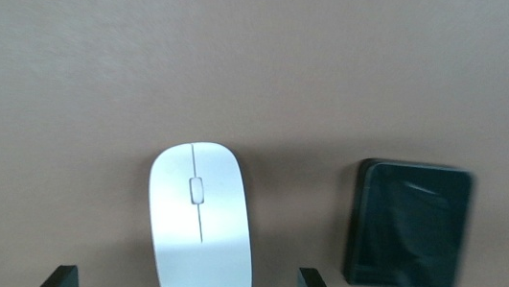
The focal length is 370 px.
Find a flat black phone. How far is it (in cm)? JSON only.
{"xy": [407, 227], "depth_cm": 21.5}
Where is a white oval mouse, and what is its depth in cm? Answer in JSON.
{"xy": [200, 230], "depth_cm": 20.7}
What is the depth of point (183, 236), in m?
0.21
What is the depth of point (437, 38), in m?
0.23
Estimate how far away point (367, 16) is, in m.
0.22
